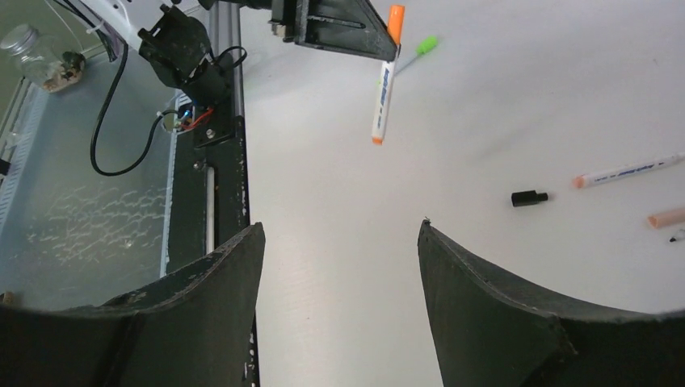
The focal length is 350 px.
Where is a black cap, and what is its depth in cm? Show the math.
Location: (529, 197)
Edge pixels: (511, 200), (548, 195)
Apparent span = √((548 − 511)² + (200 − 195)²) = 37 px
Actual span ≈ 3.7 cm
Depth = focal length × actual span / apparent span = 350 × 3.7 / 37 = 35.0 cm
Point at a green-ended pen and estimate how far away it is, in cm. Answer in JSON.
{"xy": [421, 50], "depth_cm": 49.9}
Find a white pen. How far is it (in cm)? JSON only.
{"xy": [631, 171], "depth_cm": 34.8}
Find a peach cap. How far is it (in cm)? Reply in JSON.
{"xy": [666, 218], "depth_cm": 31.9}
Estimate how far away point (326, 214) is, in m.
0.429
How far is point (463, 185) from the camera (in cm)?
39.6
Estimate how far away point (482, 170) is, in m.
0.397
